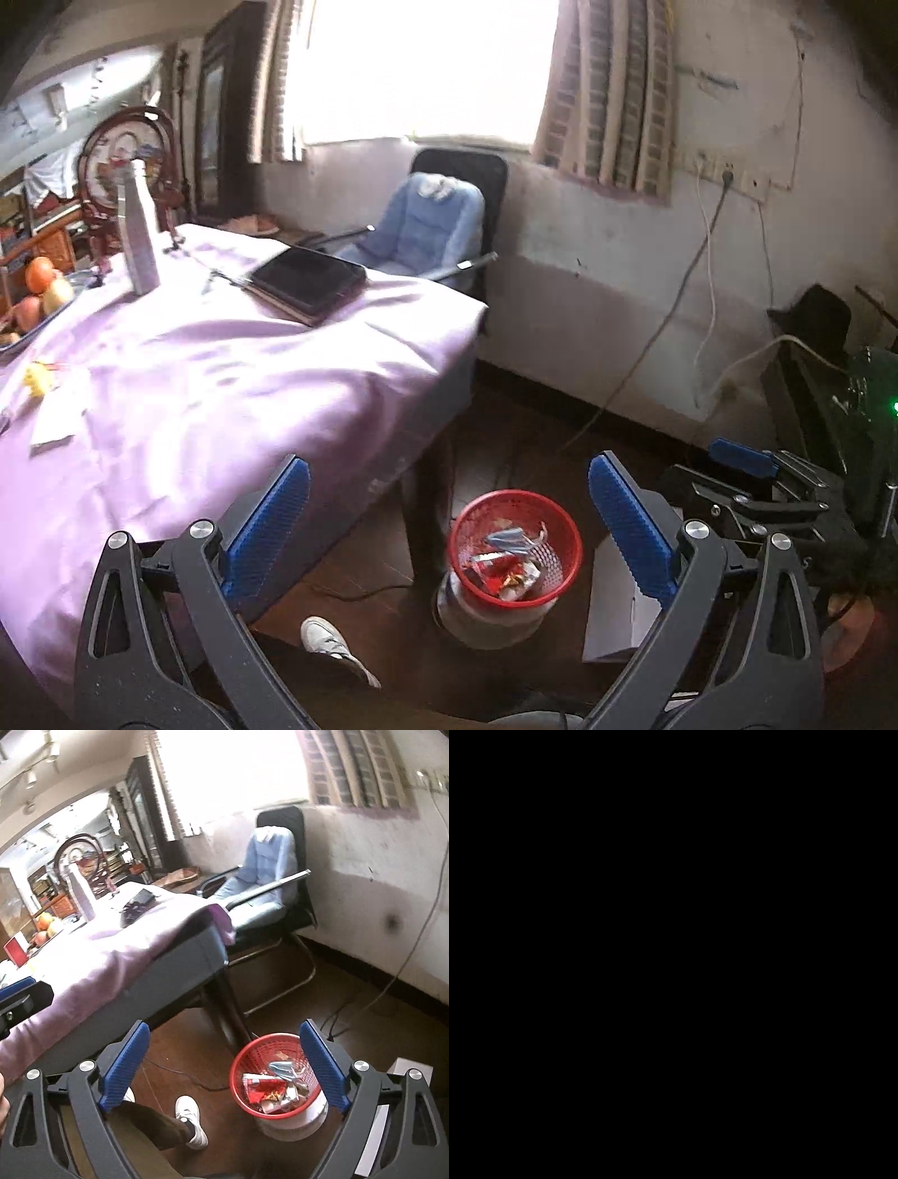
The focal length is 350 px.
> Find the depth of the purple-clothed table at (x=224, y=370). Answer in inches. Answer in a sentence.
The distance between the camera and the purple-clothed table at (x=224, y=370) comes out to 9.6 in.
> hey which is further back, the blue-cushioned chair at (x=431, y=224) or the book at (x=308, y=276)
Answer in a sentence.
Of the blue-cushioned chair at (x=431, y=224) and the book at (x=308, y=276), the one with the larger depth is the blue-cushioned chair.
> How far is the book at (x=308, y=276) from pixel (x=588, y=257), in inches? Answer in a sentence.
As the crow flies, the book at (x=308, y=276) to pixel (x=588, y=257) is 32.9 in.
